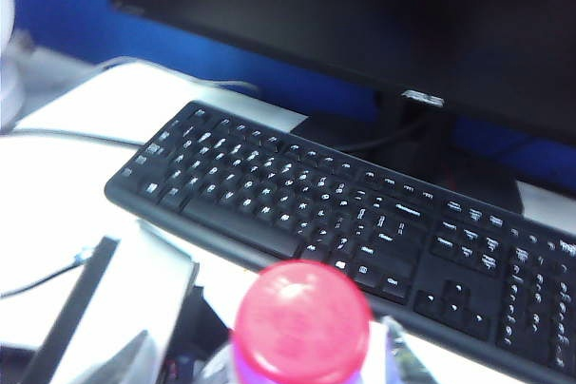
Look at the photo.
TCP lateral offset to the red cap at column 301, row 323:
0.3 in right
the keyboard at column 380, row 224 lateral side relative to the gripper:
right
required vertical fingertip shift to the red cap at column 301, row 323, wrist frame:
0.3 in up
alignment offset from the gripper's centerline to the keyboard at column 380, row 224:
2.7 in right and 6.6 in down
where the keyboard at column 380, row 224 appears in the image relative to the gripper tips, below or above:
above
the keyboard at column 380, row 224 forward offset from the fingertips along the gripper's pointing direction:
9.7 in
